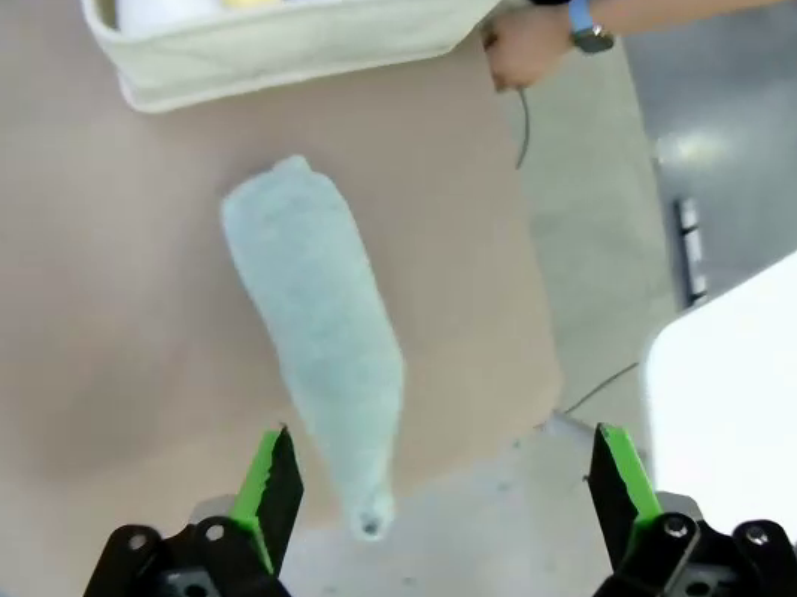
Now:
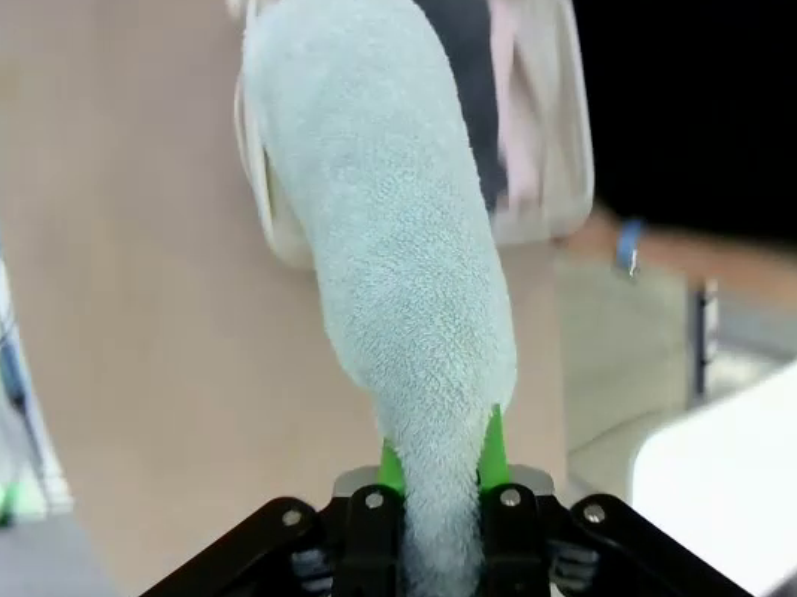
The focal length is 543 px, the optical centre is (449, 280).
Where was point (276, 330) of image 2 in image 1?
[142, 206]
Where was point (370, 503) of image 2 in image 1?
on the gripper
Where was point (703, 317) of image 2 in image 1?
[686, 247]
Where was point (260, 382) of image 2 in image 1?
[127, 281]
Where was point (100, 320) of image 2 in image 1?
out of view
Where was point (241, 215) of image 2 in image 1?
[95, 66]
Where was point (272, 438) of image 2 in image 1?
[151, 360]
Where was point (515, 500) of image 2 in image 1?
on the gripper
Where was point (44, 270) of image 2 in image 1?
out of view
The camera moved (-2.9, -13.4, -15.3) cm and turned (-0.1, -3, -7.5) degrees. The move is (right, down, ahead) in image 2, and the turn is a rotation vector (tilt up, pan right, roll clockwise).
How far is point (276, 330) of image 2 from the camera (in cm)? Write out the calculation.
In image 1: (142, 206)
Lens distortion: too large to triangulate
Estimated depth ≈ 52.3 cm
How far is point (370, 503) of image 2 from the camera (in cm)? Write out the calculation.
In image 1: it moves with the camera, so can't triangulate
Estimated depth ≈ 10.8 cm
